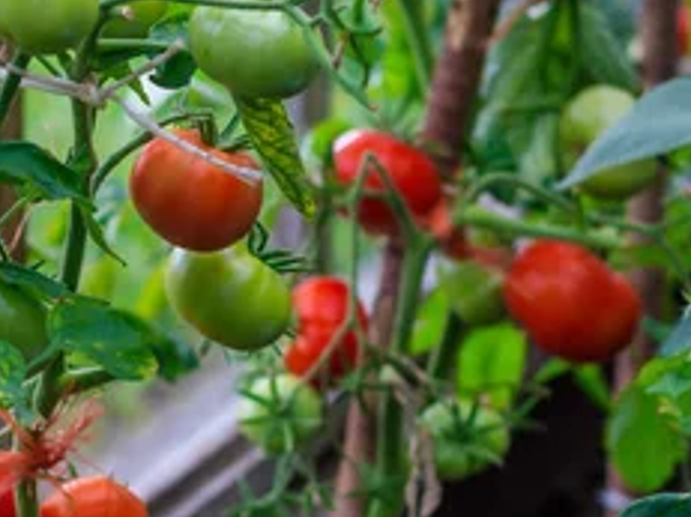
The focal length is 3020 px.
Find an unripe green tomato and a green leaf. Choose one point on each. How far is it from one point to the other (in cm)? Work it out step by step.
Unripe green tomato: pixel (228, 297), depth ≈ 136.2 cm
Green leaf: pixel (674, 124), depth ≈ 112.1 cm
Difference in the image plane ≈ 17.3 cm
Depth difference = 136.2 - 112.1 = 24.1 cm
Distance = √(difference in the image plane² + depth difference²) = √(17.3² + 24.1²) = 29.7 cm
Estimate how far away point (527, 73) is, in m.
1.901
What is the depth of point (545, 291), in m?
1.758
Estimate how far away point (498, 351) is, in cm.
204.5
